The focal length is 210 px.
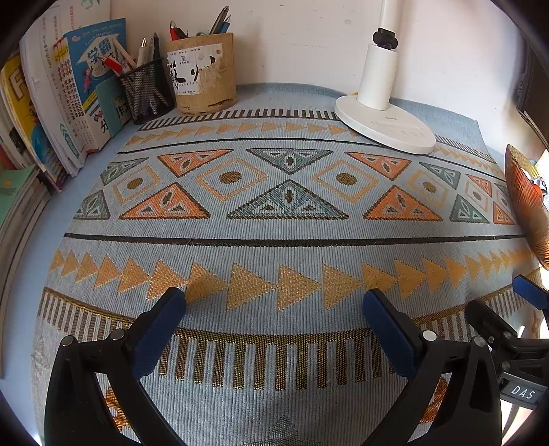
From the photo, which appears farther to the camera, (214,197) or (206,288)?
(214,197)

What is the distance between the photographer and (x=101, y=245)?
13.0 cm

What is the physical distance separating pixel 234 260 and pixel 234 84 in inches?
10.30

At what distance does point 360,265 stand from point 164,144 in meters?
0.236

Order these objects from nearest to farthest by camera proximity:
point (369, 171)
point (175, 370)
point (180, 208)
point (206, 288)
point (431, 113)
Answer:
point (175, 370), point (206, 288), point (180, 208), point (369, 171), point (431, 113)

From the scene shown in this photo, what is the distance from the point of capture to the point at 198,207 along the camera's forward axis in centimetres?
15.1

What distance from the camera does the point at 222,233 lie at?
137 millimetres

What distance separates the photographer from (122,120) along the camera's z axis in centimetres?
25.7

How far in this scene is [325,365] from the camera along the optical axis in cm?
8.9

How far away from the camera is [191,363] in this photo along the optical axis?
88 millimetres

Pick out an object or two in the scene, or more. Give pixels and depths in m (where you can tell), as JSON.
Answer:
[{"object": "black wire-mesh pen cup", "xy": [146, 91]}, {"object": "paper label", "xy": [187, 67], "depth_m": 0.192}]

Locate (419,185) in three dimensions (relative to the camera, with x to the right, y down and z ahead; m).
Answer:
(0.148, -0.043, 0.170)

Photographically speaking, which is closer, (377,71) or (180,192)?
(180,192)

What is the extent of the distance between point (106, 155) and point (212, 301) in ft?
0.865

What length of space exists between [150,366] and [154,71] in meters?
0.355

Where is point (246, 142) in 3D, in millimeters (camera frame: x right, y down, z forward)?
(-26, -88, 203)

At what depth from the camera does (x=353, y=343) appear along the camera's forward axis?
0.095 meters

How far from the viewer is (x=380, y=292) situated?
0.095 meters
